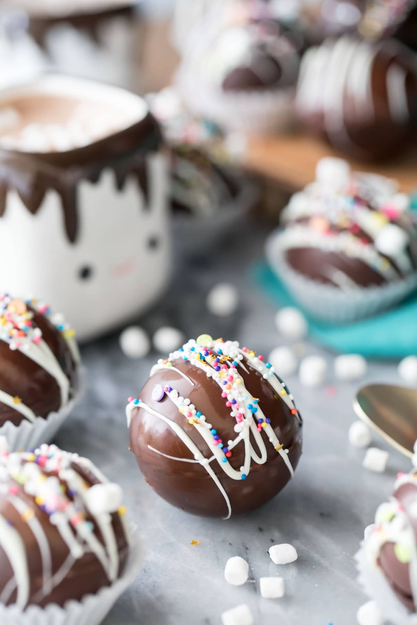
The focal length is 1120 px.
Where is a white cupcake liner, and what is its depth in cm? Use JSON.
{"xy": [238, 106], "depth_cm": 64.5}
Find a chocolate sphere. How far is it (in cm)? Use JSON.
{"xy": [214, 429], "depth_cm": 38.7}
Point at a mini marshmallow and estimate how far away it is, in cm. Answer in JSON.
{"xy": [104, 498], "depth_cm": 35.4}
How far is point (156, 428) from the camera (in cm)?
39.5
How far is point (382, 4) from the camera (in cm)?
61.2
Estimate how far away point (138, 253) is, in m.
0.51
